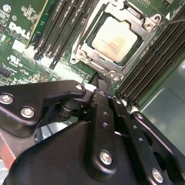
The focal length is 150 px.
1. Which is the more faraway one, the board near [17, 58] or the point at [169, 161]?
board near [17, 58]
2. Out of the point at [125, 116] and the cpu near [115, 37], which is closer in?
point at [125, 116]
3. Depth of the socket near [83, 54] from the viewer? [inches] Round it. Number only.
7
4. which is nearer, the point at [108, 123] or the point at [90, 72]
point at [108, 123]
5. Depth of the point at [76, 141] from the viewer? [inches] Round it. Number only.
3
